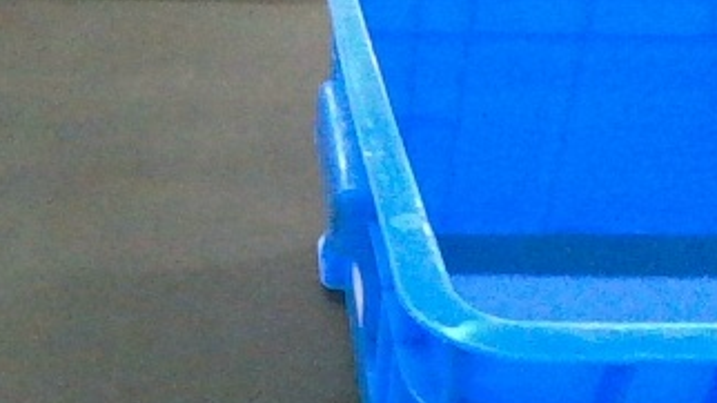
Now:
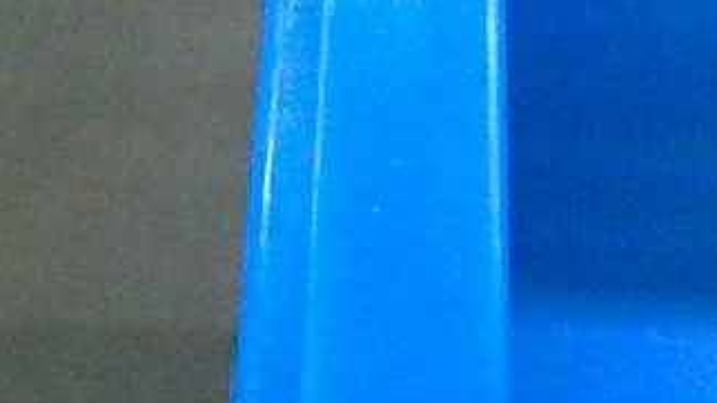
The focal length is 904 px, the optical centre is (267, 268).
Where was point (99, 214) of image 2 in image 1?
[127, 227]
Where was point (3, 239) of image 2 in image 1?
[53, 240]
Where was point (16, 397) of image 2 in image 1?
[77, 318]
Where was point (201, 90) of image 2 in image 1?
[197, 163]
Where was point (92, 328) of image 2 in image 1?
[131, 283]
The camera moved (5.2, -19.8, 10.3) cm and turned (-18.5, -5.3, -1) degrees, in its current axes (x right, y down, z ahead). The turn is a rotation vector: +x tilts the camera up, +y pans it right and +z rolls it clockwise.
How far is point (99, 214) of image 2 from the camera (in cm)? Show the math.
In image 1: (127, 227)
Lens distortion: small
Corrected for the turn = (127, 227) rotated by (18.5, 5.3, 1) degrees = (209, -81)
Parallax in y = -81 - 214 = -295 px
Pixels from centre = -81 - 268 = -349 px
Depth = (focal length × move down - pixels from centre × move ahead) / parallax = (904 × (-19.8) - (-349) × 10.3) / (-295) = (-17899.2 - (-3594.7)) / (-295) = -14304.5 / (-295) = 48.5 cm
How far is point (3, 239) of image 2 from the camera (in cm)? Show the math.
In image 1: (53, 240)
Lens distortion: small
Corrected for the turn = (53, 240) rotated by (18.5, 5.3, 1) degrees = (133, -66)
Parallax in y = -66 - 239 = -305 px
Pixels from centre = -66 - 268 = -334 px
Depth = (focal length × move down - pixels from centre × move ahead) / parallax = (904 × (-19.8) - (-334) × 10.3) / (-305) = (-17899.2 - (-3440.2)) / (-305) = -14459 / (-305) = 47.4 cm
